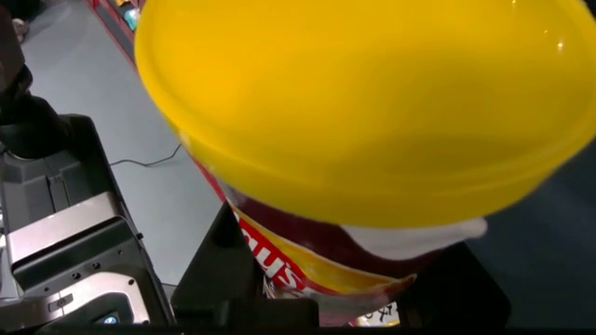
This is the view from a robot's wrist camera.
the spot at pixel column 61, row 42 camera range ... 200.4 cm
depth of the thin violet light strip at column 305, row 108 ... not in the image
